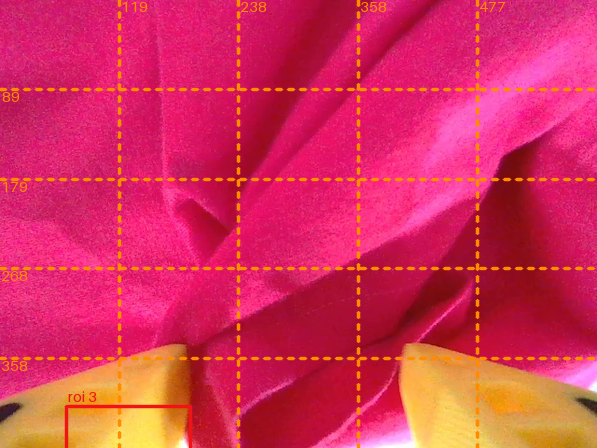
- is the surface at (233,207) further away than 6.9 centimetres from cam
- Yes.
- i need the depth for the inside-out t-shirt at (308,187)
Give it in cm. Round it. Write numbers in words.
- Nine centimetres.
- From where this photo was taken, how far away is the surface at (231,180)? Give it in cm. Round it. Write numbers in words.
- Ten centimetres.
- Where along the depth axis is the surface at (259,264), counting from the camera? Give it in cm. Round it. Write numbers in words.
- Nine centimetres.
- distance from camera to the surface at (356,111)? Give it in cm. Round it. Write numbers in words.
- Eight centimetres.
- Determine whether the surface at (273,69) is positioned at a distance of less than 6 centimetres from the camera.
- No.
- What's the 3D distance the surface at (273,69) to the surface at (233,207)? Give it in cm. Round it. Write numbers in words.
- Four centimetres.
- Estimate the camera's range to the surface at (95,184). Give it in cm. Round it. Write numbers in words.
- Ten centimetres.
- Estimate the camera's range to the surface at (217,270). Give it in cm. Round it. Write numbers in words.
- Nine centimetres.
